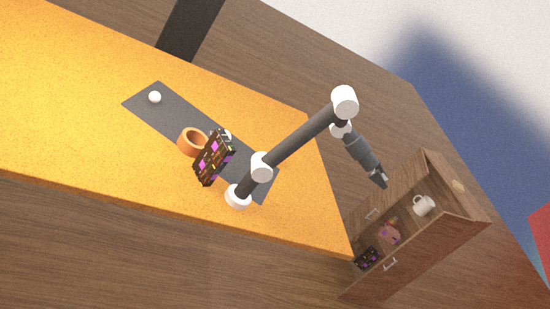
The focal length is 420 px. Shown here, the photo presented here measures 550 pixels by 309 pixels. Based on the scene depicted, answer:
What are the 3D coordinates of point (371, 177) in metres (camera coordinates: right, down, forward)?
(0.308, 0.074, 1.363)

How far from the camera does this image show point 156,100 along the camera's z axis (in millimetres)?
1525

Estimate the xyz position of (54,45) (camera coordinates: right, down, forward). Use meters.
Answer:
(-0.759, -0.378, 1.466)

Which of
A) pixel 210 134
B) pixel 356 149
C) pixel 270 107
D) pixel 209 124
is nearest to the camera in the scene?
pixel 356 149

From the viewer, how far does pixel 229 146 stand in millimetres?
1309

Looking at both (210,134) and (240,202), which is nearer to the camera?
(240,202)

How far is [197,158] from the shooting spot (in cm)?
140.0

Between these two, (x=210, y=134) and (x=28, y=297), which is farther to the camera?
(x=28, y=297)

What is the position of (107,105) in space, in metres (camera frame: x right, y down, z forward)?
(-0.554, -0.163, 1.403)

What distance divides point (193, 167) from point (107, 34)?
70.5 centimetres

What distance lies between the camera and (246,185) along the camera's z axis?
135.9 centimetres

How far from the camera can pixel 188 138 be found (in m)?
1.508

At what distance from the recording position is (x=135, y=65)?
164.5 centimetres

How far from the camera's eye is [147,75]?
1645 mm

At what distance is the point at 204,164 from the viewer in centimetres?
137.1

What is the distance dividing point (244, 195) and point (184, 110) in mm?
459

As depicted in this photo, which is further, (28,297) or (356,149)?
(28,297)

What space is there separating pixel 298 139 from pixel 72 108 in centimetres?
70.2

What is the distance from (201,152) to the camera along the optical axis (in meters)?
1.385

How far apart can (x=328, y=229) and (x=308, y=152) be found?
0.438 metres

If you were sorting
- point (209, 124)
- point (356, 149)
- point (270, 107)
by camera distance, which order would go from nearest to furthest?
point (356, 149) → point (209, 124) → point (270, 107)

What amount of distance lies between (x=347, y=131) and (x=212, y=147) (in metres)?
0.433

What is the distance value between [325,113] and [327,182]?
0.686 metres
